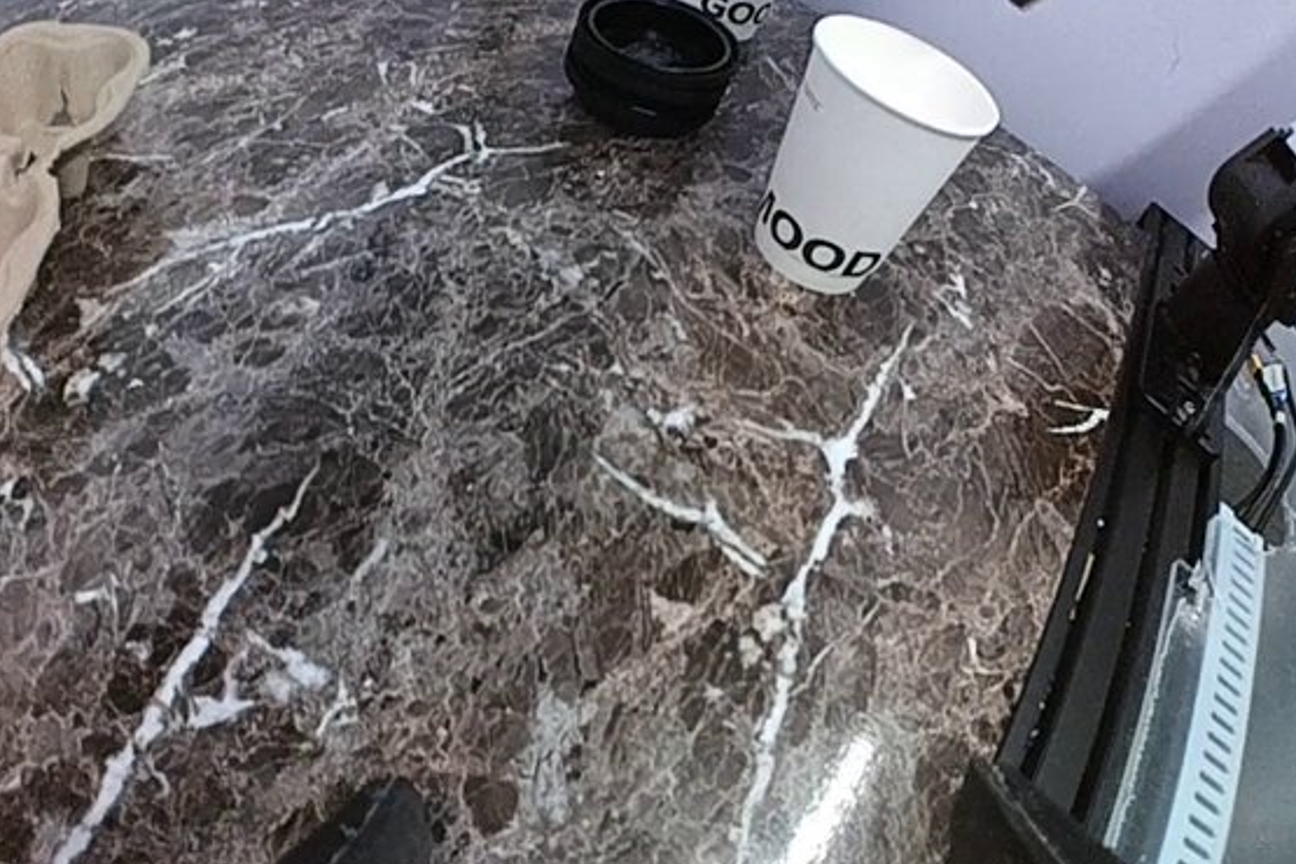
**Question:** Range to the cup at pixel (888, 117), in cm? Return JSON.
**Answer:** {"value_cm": 29.0}

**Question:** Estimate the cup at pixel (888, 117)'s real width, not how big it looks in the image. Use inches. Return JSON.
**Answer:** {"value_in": 2.8}

